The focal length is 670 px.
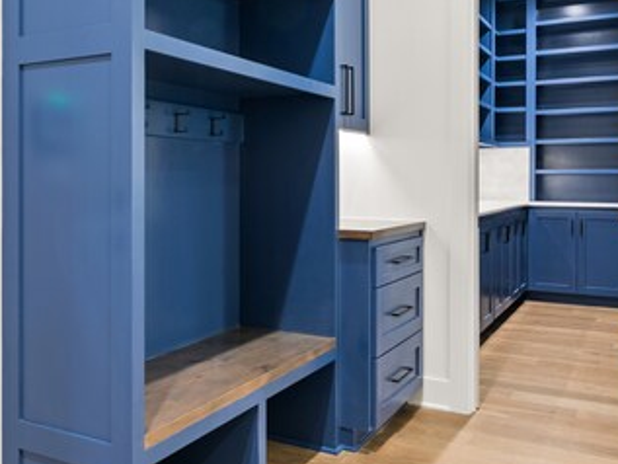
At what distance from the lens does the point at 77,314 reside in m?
1.76

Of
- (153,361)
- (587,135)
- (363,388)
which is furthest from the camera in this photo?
(587,135)

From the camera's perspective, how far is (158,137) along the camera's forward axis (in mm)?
2422

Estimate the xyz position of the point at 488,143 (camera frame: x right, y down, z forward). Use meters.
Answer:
(1.74, -0.89, 6.77)

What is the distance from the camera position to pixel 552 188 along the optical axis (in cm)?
707

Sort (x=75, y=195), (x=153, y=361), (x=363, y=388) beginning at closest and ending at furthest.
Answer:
(x=75, y=195)
(x=153, y=361)
(x=363, y=388)

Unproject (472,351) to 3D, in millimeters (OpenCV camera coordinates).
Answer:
(781, 568, 3458)

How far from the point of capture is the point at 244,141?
294 centimetres

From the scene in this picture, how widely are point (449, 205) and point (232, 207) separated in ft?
3.70

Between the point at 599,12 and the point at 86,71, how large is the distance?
6299 mm

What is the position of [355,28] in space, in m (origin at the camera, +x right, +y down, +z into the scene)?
(0.23, -1.02, 3.32)

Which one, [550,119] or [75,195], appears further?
[550,119]

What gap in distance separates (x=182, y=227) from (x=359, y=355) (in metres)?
0.91

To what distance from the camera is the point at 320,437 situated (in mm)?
2946

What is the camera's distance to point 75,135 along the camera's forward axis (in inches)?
67.9

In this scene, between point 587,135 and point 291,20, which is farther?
point 587,135

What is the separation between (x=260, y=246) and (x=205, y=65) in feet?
3.68

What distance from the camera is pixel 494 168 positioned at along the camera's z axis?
711cm

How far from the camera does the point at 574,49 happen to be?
6723mm

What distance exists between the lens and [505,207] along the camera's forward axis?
549cm

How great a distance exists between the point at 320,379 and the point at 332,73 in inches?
50.3

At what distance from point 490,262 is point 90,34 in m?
3.95
